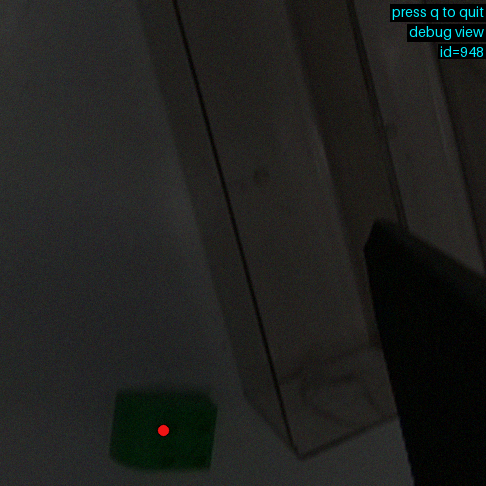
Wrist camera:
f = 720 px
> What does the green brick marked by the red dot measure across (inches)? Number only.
1.9
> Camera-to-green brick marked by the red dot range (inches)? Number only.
13.2
